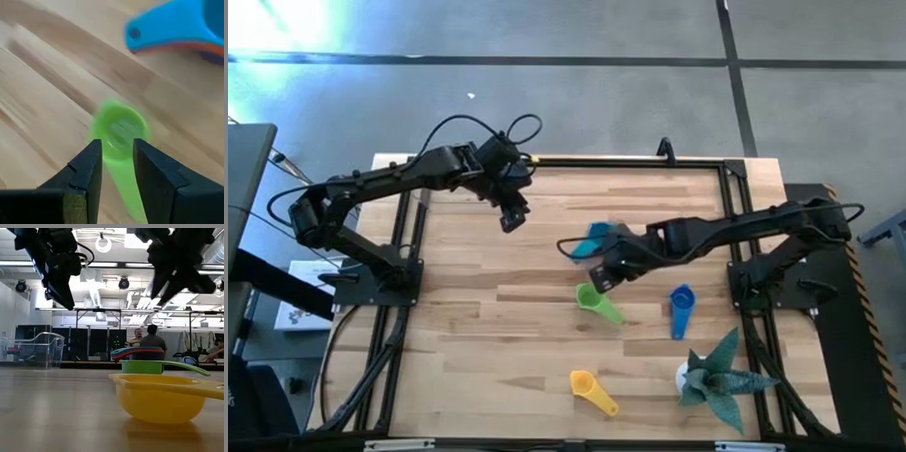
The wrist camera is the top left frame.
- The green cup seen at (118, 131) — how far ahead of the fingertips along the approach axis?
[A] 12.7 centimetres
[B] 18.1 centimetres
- [A]
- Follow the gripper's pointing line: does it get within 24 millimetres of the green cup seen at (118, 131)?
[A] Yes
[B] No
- [B]
